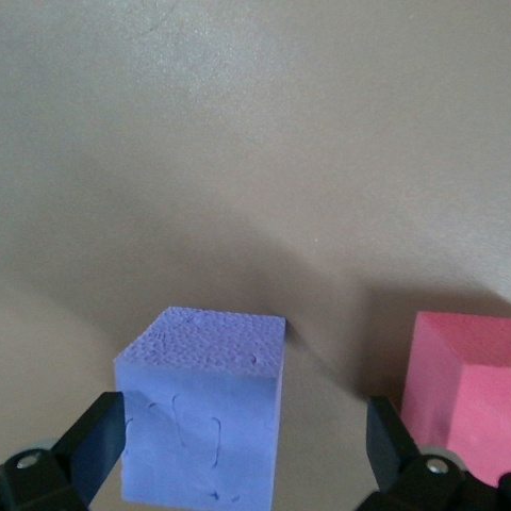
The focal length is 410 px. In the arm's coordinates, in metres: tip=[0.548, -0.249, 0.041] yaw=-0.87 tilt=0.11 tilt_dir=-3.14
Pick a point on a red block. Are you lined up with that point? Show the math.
Red block: at (501, 391)
Spot straight below the gripper: (246, 416)
Gap right in the image ≈ 0.091 m
Gap up in the image ≈ 0.019 m
Image right, in the arm's axes = (cos(yaw), sin(yaw)) = (cos(-0.87), sin(-0.87)) = (0.645, -0.764)
Image up, in the arm's axes = (-sin(yaw), cos(yaw)) = (0.764, 0.645)
Move = gap right × image right + gap up × image up = 0.091 × (0.645, -0.764) + 0.019 × (0.764, 0.645) = (0.073, -0.057) m
Goal = tip + move = (0.548, -0.249) + (0.073, -0.057) = (0.621, -0.306) m
Distance to move = √(0.073² + (-0.057)²) = 0.093 m
Lined up (within 0.02 m)? 0.093 ≥ 0.02, so no
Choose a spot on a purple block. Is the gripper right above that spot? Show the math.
Purple block: at (199, 377)
Spot straight below the gripper: (246, 416)
Gap right in the image ≈ -0.015 m
Gap up in the image ≈ 0.023 m
Image right, in the arm's axes = (cos(yaw), sin(yaw)) = (cos(-0.87), sin(-0.87)) = (0.645, -0.764)
Image up, in the arm's axes = (-sin(yaw), cos(yaw)) = (0.764, 0.645)
Move = gap right × image right + gap up × image up = -0.015 × (0.645, -0.764) + 0.023 × (0.764, 0.645) = (0.008, 0.026) m
Goal = tip + move = (0.548, -0.249) + (0.008, 0.026) = (0.556, -0.223) m
Distance to move = √(0.008² + 0.026²) = 0.027 m
Lined up (within 0.02 m)? 0.027 ≥ 0.02, so no
